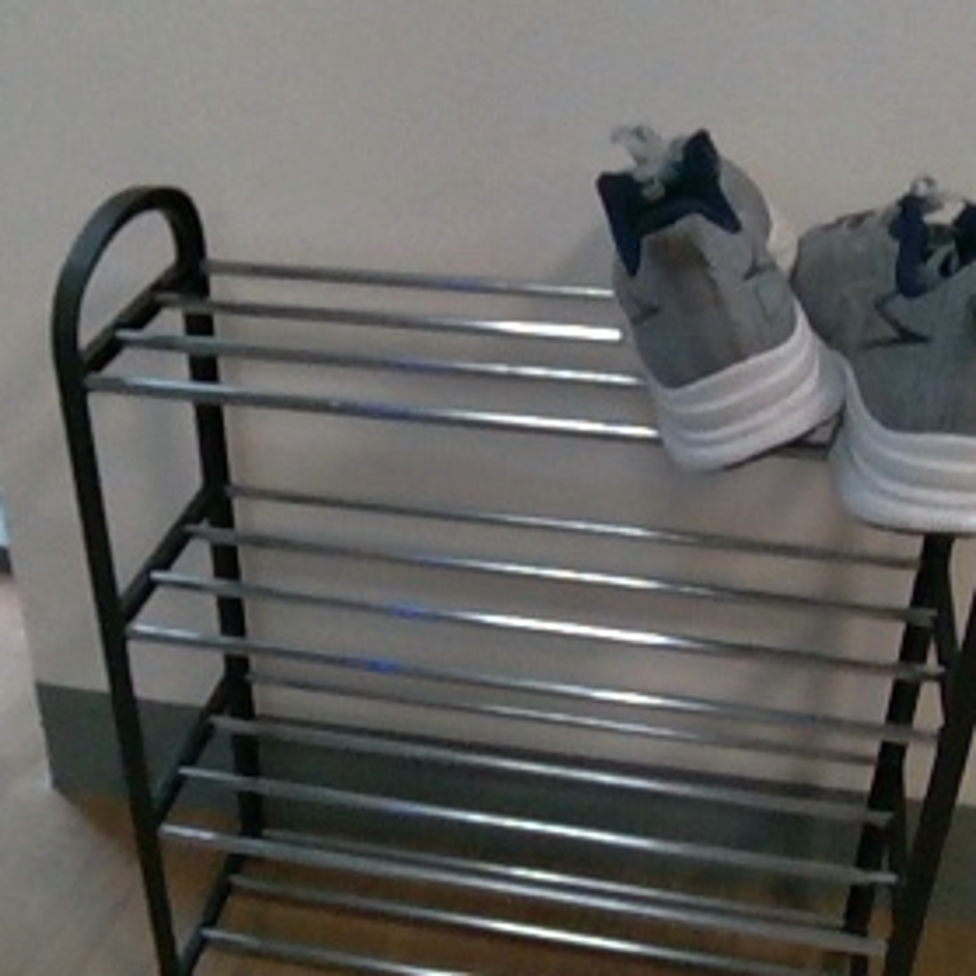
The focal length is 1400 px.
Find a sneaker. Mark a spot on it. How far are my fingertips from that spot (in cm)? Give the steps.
Where the fingertips would meet: at (534, 903), depth ≈ 10.0 cm
Sneaker: at (746, 383), depth ≈ 58.5 cm
Forward = object depth − fingertip depth = 58.5 − 10.0 = 48.5 cm
Right of the fingertips ≈ 12.7 cm
Down from the fingertips ≈ -11.0 cm
Straight-line distance = √(forward² + right² + down²) = √(48.5² + 12.7² + (-11.0)²) = 51.3 cm
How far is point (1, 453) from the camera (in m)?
0.994
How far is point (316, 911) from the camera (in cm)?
104.3
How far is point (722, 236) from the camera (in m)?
0.557
